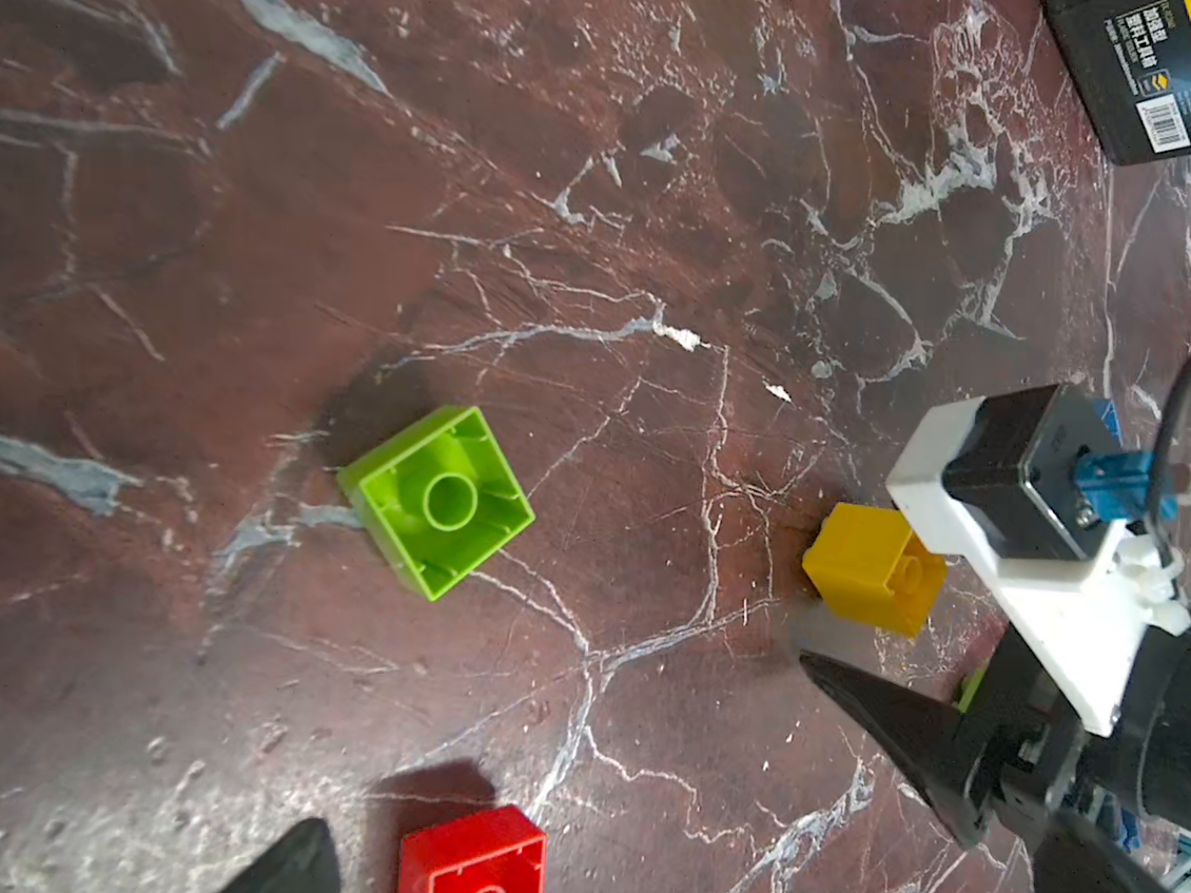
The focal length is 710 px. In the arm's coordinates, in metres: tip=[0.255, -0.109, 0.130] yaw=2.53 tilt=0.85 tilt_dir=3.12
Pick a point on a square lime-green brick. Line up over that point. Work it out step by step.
Square lime-green brick: at (438, 494)
Going straight down, the gripper lands at: (374, 643)
Error right in the picture ≈ 0.009 m
Error up in the picture ≈ 0.036 m
Picture right, in the arm's axes = (cos(yaw), sin(yaw)) = (cos(2.53), sin(2.53)) = (-0.819, 0.574)
Picture up, in the arm's axes = (-sin(yaw), cos(yaw)) = (-0.574, -0.819)
Move = error right × picture right + error up × picture up = 0.009 × (-0.819, 0.574) + 0.036 × (-0.574, -0.819) = (-0.028, -0.024) m
Target = tip + move = (0.255, -0.109) + (-0.028, -0.024) = (0.227, -0.133) m
Length of the move = √((-0.028)² + (-0.024)²) = 0.037 m
Lined up before moving (within 0.02 m)? 0.037 ≥ 0.02, so no
